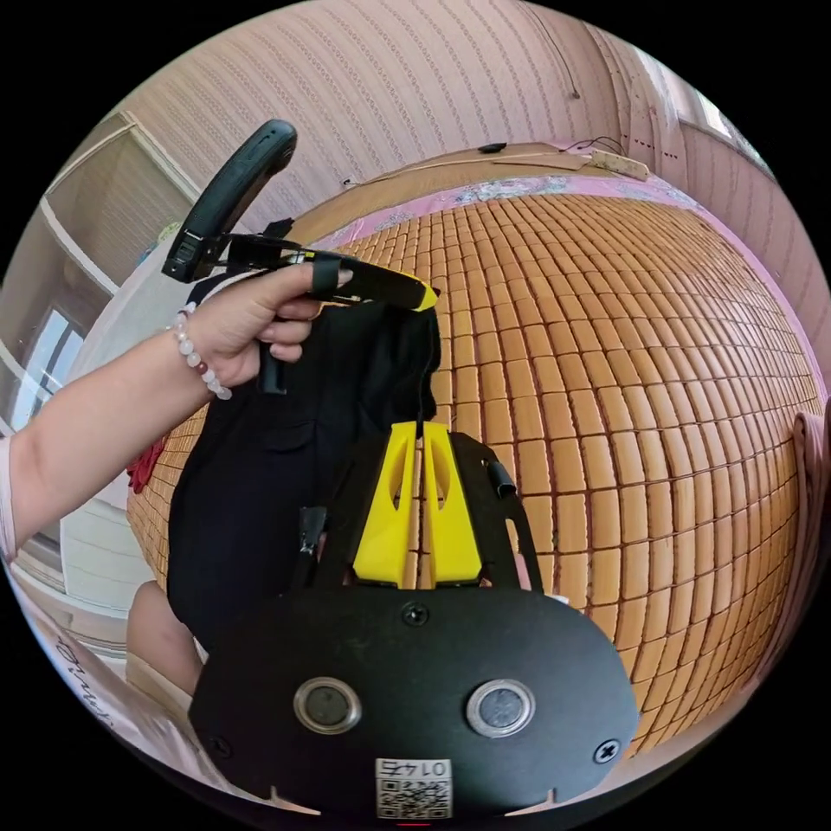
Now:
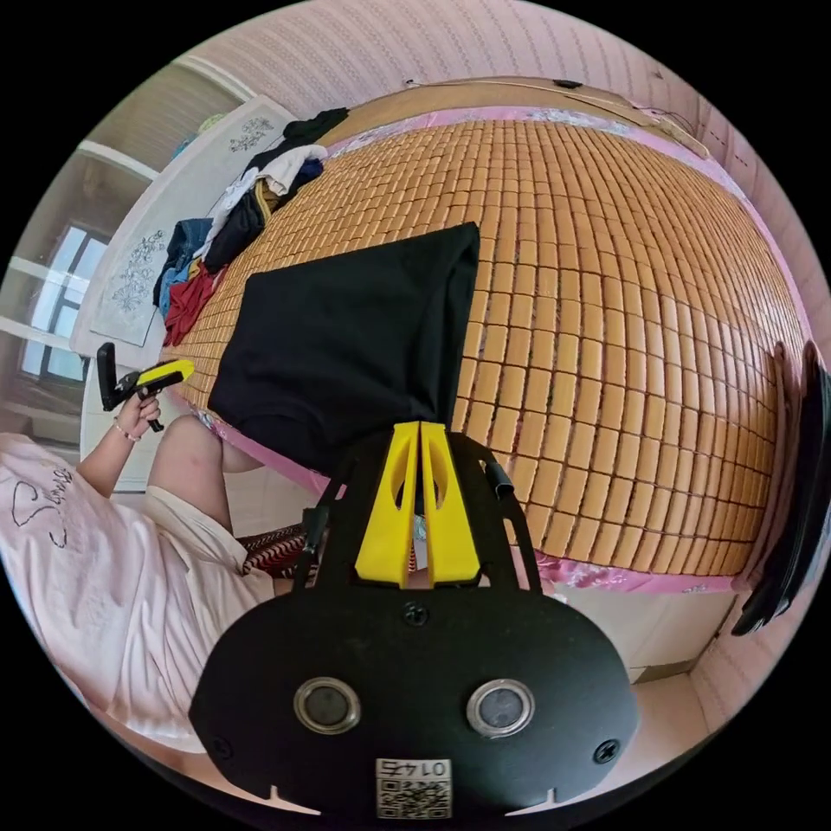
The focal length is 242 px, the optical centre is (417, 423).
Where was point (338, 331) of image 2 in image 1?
[259, 569]
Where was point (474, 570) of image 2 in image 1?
on the gripper
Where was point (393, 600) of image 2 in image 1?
on the gripper
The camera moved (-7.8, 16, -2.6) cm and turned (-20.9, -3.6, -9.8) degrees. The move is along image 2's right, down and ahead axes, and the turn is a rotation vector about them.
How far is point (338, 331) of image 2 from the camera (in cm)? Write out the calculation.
In image 1: (259, 569)
Lens distortion: too large to triangulate
Estimated depth ~ 27.9 cm
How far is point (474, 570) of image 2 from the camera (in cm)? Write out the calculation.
In image 1: it moves with the camera, so can't triangulate
Estimated depth ~ 5.7 cm
